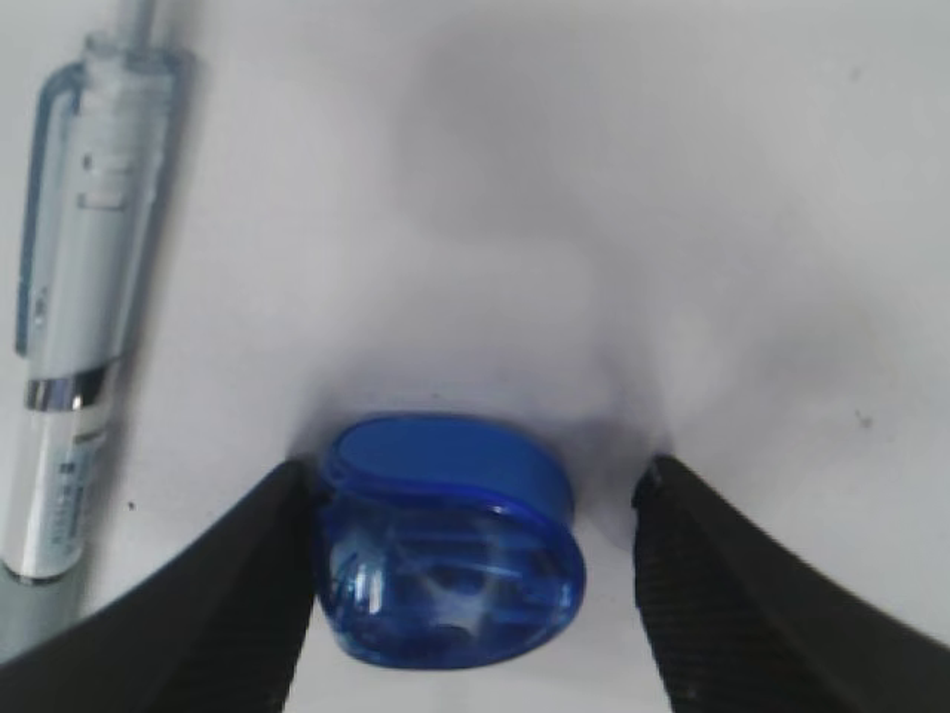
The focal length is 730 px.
> Ignore everything else; how wide is the blue pencil sharpener in m?
0.036
> Give me the depth of the blue pencil sharpener. In m, please.
0.099
